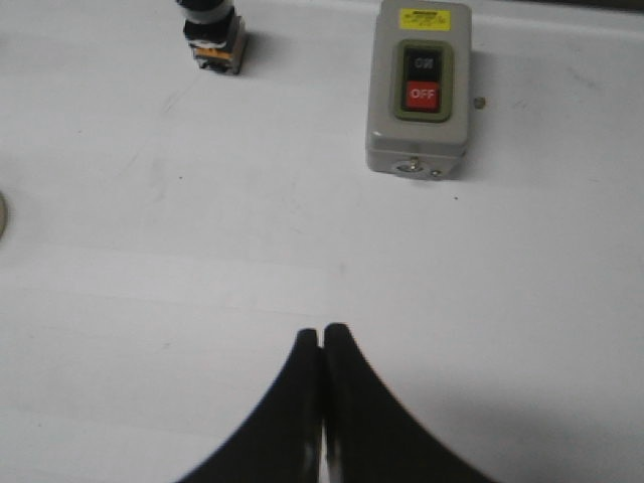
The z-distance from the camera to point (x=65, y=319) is 31 centimeters.
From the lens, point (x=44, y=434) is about 29 centimeters away.
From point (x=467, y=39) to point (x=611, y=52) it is 14 centimeters.
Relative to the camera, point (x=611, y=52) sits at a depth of 36 centimeters.
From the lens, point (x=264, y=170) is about 34 centimeters away.
